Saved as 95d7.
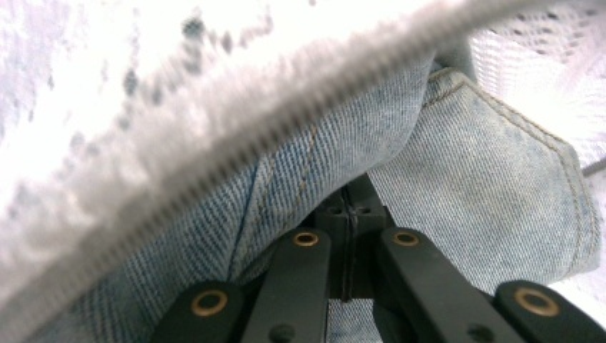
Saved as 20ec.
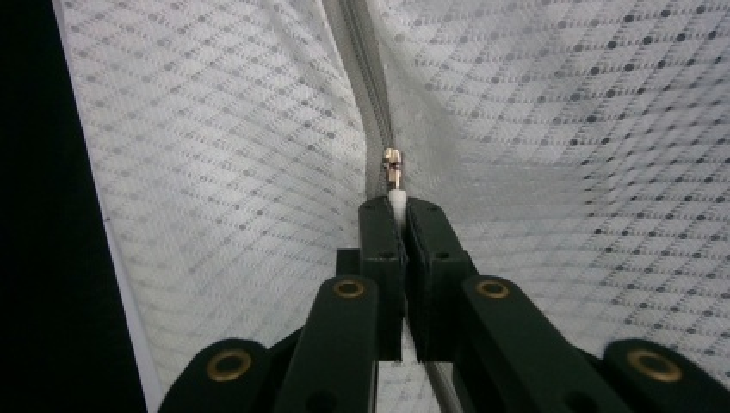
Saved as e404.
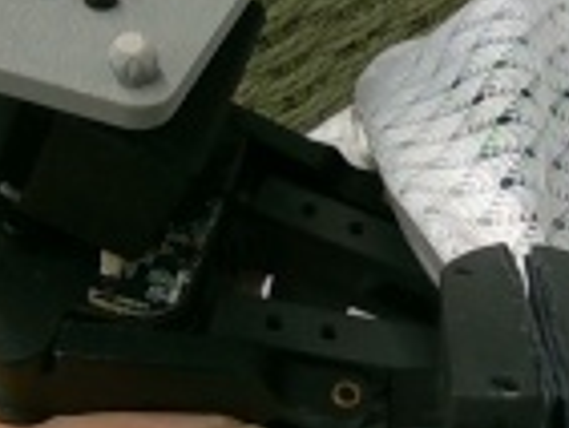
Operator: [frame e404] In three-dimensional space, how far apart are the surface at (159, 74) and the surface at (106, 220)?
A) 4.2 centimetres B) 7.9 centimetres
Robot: A)
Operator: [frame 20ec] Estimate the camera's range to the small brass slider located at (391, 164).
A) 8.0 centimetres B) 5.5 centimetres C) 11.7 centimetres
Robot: C)
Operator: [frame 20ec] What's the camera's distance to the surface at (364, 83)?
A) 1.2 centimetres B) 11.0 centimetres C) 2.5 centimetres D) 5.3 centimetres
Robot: B)
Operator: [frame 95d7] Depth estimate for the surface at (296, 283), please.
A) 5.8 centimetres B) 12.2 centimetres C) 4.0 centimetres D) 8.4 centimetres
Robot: A)
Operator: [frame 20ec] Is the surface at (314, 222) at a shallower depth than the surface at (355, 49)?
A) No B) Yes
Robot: A)
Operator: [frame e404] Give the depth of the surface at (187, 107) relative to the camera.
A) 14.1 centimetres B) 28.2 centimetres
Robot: A)
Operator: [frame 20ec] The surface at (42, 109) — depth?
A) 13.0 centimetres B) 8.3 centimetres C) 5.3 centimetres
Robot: A)
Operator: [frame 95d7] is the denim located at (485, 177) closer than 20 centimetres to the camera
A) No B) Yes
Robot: B)
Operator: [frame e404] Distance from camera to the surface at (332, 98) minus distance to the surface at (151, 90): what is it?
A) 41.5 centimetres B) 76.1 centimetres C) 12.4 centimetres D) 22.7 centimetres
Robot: D)
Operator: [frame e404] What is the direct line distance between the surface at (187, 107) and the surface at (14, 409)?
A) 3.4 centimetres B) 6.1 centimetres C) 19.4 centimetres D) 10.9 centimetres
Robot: B)
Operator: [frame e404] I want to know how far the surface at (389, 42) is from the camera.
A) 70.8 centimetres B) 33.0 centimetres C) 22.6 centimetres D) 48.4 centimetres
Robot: B)
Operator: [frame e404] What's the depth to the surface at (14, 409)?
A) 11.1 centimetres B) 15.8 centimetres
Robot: B)
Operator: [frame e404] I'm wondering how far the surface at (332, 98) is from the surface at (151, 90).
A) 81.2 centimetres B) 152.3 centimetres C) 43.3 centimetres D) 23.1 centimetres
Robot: D)
